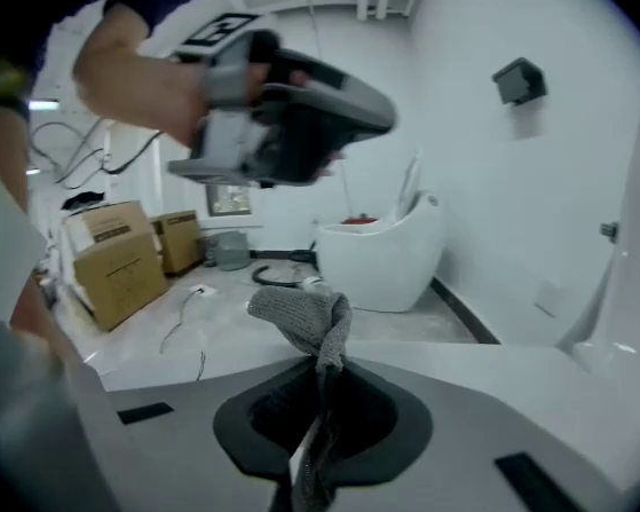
Relative to pixel 350,274, how far back does pixel 411,140 sit?
Answer:
0.45 m
How far would I have to move to get from pixel 488,251 to pixel 295,238 in a straight line?
Answer:
1.47 m
Pixel 488,251 or pixel 287,228: which one is farther away from the camera?
Answer:
pixel 287,228
how far apart pixel 350,274 and pixel 411,140
Answer:
1.38 m
camera to pixel 295,238 distance pls
Answer:
1.67 m
